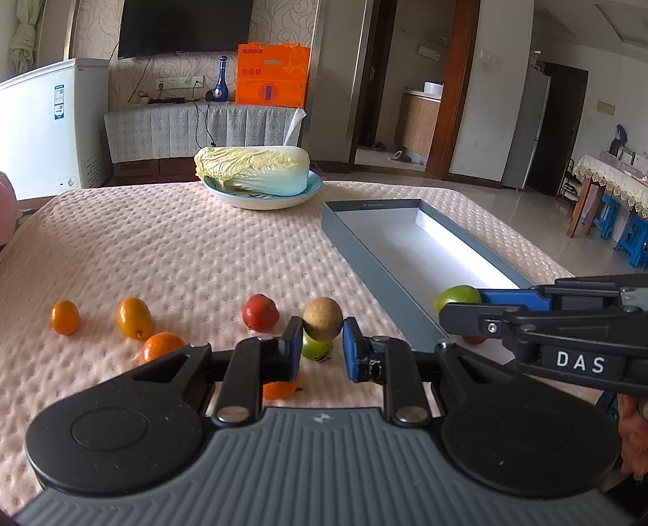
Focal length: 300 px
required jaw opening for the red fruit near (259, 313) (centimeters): 3
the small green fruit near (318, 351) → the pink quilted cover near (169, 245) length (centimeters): 24
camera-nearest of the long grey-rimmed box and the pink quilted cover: pink quilted cover
